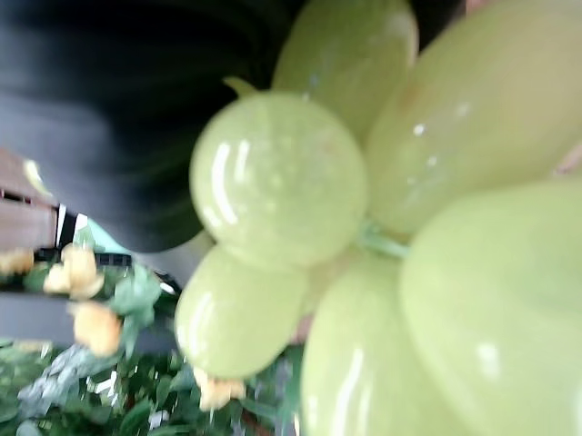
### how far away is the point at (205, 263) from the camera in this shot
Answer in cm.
6.9

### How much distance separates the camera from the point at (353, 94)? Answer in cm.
6.2

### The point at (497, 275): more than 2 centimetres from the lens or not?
Yep.

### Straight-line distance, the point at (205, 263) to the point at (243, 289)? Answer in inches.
0.4

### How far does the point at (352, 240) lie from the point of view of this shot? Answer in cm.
6.1

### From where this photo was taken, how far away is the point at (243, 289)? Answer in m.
0.066

